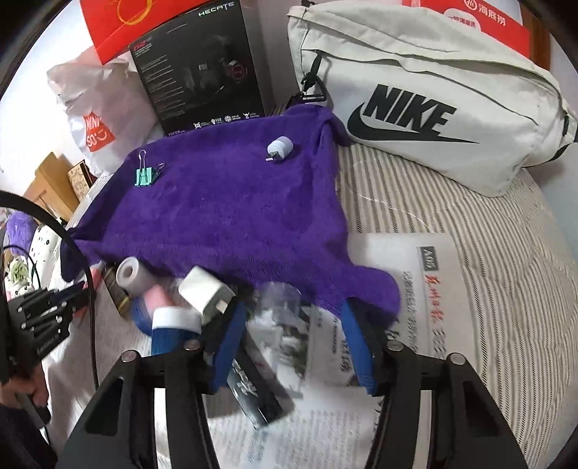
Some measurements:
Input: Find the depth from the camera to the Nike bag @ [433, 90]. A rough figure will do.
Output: It's about 14 cm away.
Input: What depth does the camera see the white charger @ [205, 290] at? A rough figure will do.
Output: Close to 13 cm.
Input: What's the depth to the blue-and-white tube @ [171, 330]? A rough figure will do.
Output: I'd estimate 11 cm.
